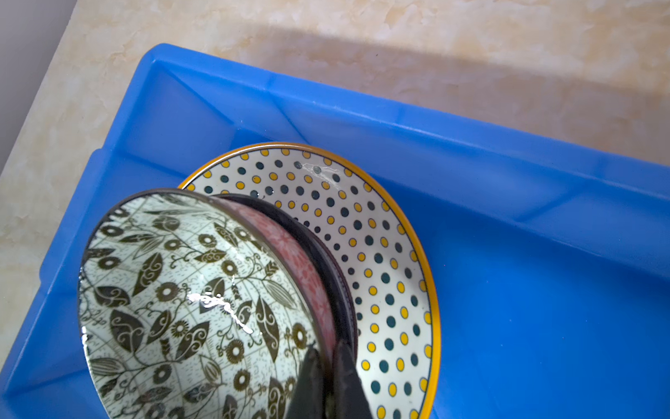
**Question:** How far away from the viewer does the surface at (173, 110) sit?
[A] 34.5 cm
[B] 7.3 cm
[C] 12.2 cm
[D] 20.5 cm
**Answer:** [D]

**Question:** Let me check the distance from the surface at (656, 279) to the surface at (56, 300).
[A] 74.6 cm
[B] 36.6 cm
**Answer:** [B]

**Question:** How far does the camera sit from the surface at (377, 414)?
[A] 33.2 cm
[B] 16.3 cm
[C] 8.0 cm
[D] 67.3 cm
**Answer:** [B]

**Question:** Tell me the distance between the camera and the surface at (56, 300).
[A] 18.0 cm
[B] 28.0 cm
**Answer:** [A]

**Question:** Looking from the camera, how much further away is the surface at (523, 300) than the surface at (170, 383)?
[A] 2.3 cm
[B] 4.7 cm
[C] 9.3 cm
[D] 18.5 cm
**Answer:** [B]

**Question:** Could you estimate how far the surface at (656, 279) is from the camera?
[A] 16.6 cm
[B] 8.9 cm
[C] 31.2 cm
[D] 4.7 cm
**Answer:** [A]

